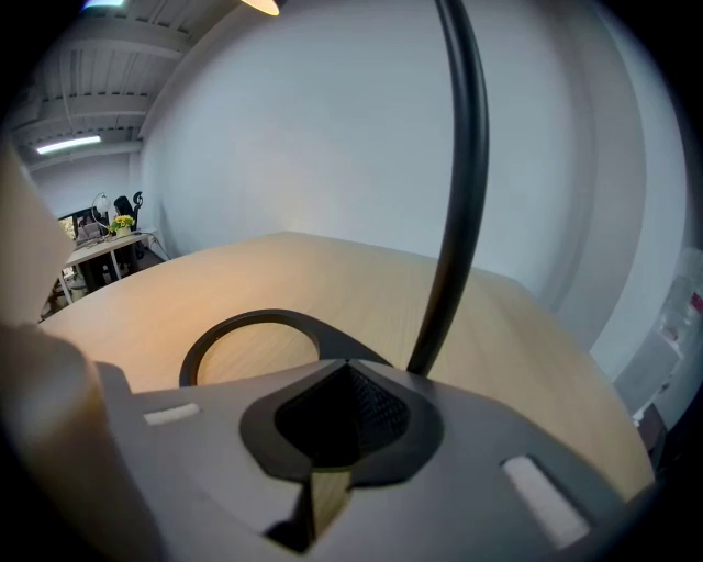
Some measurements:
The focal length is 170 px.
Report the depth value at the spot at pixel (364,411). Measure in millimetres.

66

